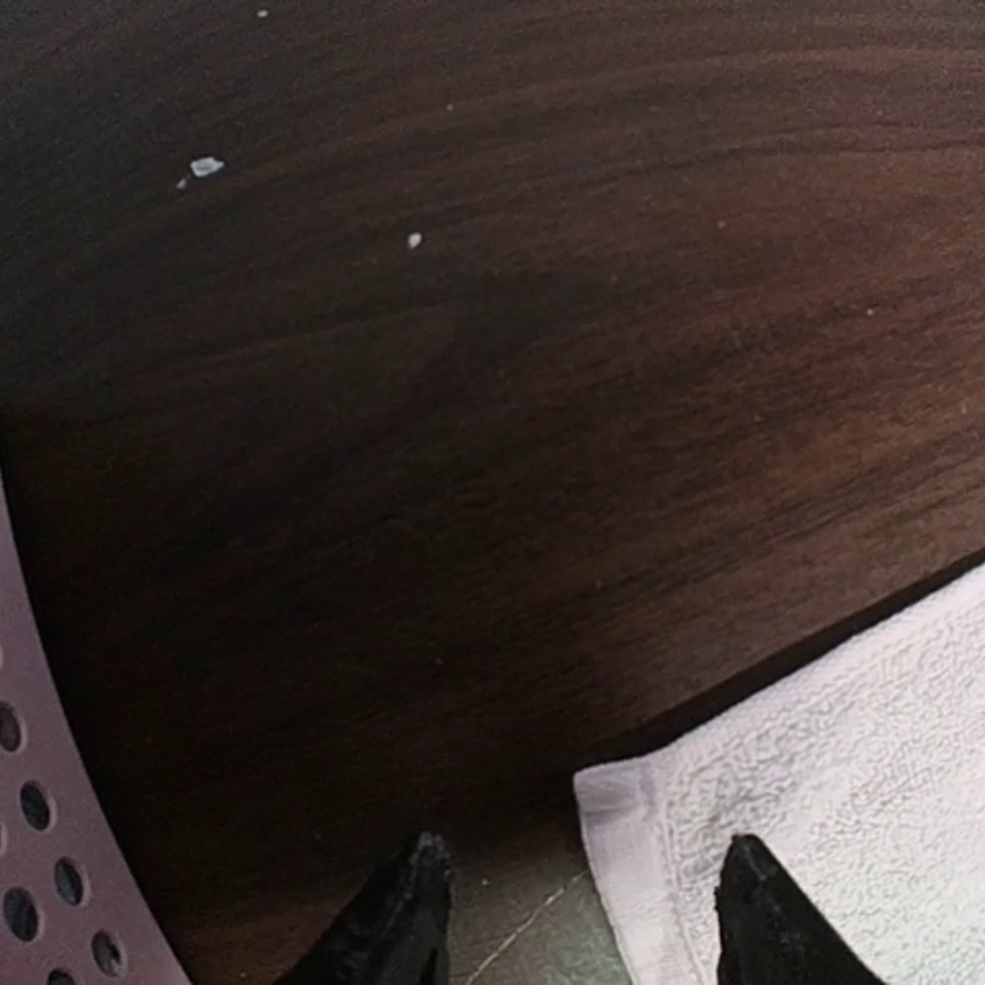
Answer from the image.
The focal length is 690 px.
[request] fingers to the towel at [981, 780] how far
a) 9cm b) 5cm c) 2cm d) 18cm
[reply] a
